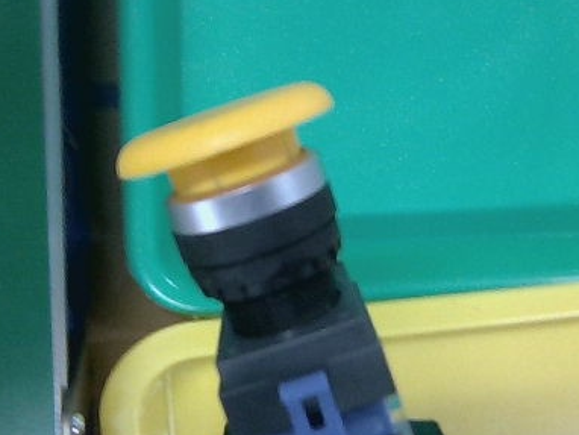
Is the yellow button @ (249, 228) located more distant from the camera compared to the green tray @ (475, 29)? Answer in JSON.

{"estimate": false}

